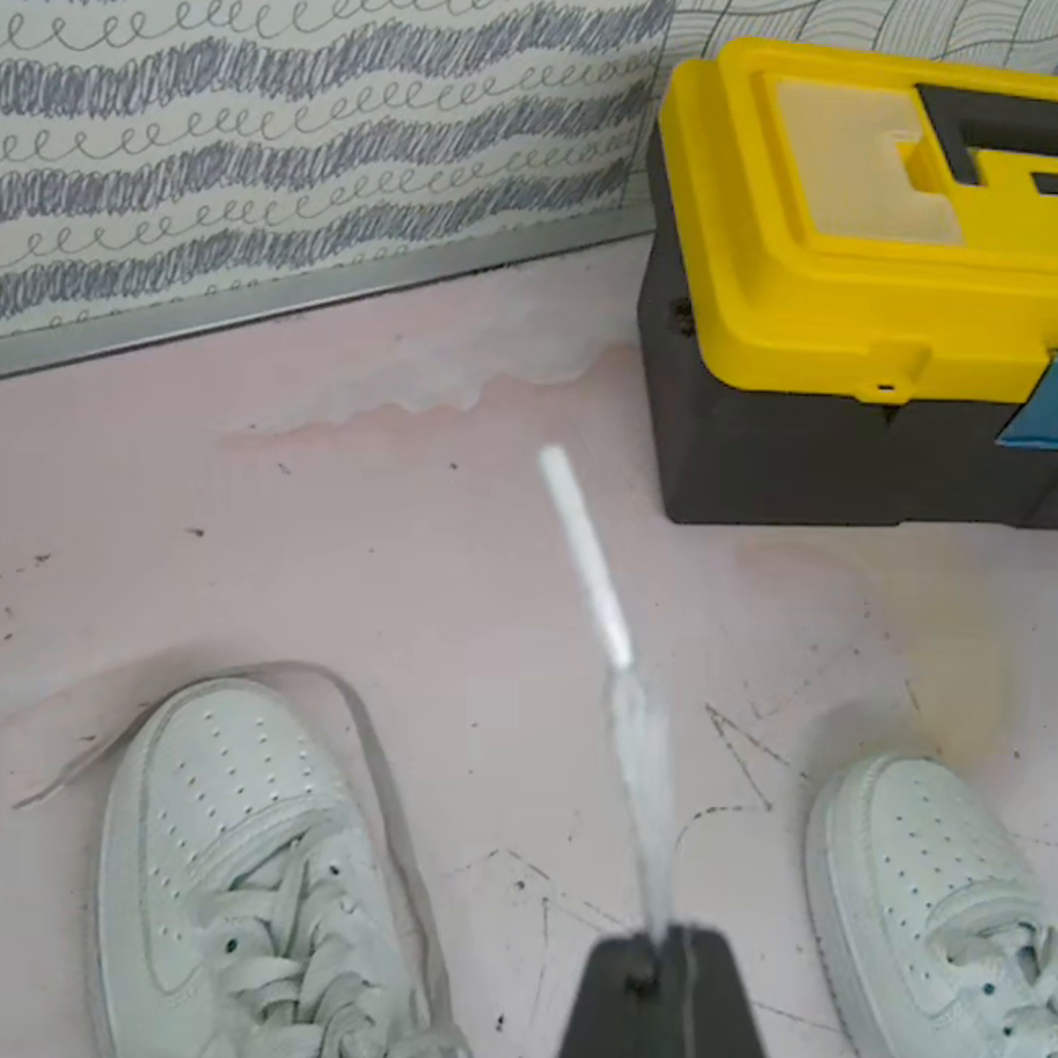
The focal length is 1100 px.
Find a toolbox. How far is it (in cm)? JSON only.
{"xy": [1006, 297], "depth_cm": 44.5}
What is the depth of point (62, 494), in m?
0.493
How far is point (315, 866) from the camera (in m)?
0.355
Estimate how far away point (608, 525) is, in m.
0.550
